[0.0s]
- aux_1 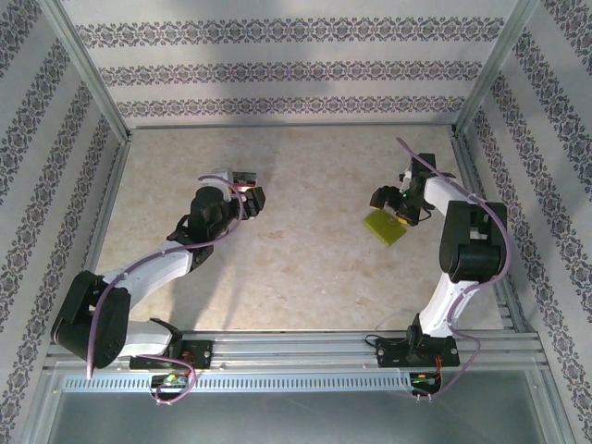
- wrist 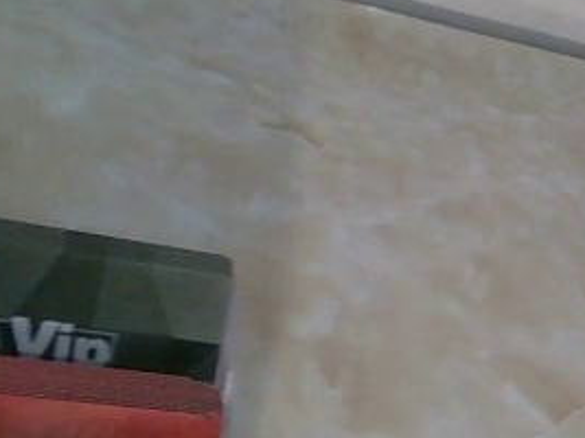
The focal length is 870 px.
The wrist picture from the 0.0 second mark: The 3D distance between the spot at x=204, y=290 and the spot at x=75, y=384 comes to 1.7 inches.
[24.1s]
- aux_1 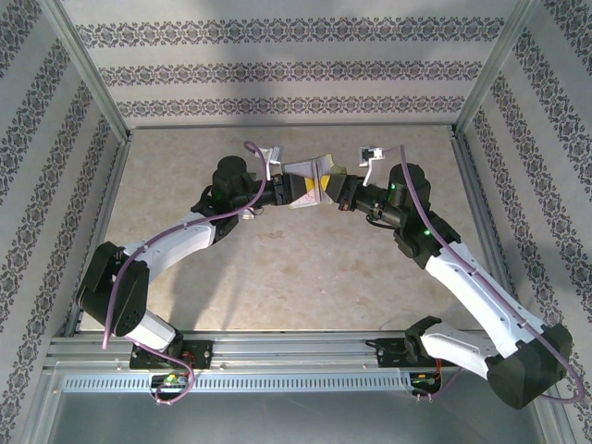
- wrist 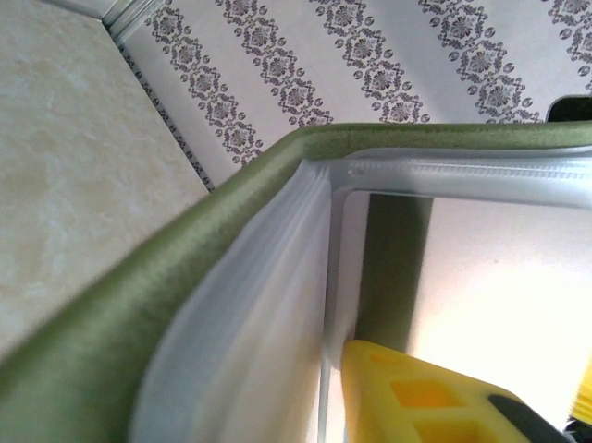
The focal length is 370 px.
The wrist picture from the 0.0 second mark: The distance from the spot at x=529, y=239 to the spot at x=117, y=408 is 9.8 inches.
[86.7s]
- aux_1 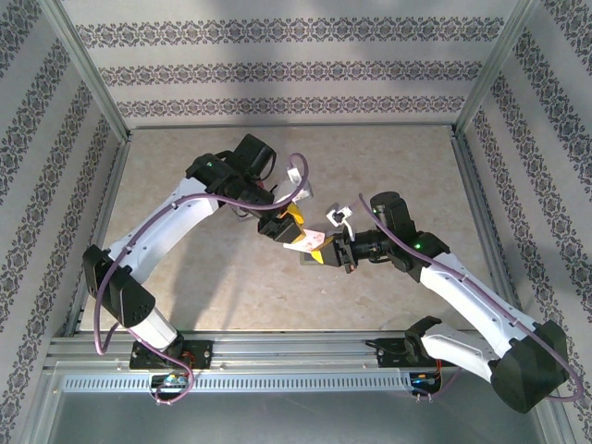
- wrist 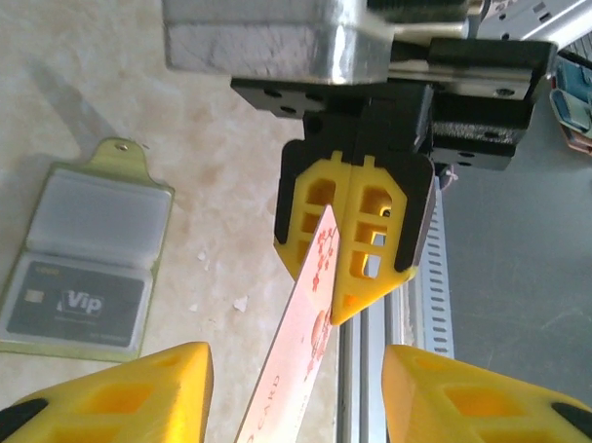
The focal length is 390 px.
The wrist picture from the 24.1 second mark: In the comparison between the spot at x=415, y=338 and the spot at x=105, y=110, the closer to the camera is the spot at x=415, y=338.
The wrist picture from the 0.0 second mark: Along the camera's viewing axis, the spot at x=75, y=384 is 8.5 inches out.
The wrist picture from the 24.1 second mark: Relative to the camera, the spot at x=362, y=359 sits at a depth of 3.1 inches.
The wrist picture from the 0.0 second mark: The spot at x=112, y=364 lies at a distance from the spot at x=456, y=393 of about 5.9 inches.
